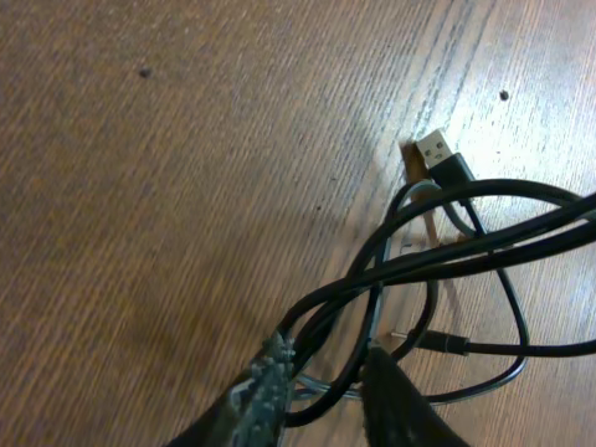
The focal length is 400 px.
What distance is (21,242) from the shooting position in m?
0.12

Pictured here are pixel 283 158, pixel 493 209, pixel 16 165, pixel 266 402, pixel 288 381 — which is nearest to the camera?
pixel 266 402

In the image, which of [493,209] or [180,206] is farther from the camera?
[493,209]

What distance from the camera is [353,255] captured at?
0.502 feet

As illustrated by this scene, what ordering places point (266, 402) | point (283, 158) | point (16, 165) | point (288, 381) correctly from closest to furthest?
point (266, 402), point (288, 381), point (16, 165), point (283, 158)

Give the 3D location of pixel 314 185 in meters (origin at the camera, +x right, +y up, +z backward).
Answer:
(0.007, 0.014, -0.150)

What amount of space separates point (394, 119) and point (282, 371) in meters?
0.12

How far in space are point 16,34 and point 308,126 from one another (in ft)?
0.30

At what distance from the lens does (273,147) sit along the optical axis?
0.15 meters

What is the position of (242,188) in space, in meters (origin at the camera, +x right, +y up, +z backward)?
(-0.019, 0.012, -0.142)

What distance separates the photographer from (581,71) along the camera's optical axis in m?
0.21

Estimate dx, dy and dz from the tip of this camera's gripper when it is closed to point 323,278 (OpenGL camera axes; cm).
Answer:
(0.2, 1.4, -5.3)

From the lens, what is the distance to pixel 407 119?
166mm

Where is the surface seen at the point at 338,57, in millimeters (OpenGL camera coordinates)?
(16, 65, -158)

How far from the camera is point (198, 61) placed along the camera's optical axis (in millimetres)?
140

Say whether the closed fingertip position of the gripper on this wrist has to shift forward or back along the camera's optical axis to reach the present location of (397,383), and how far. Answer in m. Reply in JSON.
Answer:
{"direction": "back", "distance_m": 0.022}

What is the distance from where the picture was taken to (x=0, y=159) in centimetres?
12.0

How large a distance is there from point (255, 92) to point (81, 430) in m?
0.12

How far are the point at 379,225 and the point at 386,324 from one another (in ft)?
0.13

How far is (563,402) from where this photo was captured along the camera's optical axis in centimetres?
18.3

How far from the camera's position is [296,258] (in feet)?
0.48

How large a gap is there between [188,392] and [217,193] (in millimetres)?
65

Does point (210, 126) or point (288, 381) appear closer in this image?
point (288, 381)

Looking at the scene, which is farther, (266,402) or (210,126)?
(210,126)

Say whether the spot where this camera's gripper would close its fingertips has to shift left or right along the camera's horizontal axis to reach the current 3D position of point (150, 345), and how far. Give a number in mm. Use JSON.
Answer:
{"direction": "left", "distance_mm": 52}

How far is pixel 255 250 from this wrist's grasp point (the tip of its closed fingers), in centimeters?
5.7
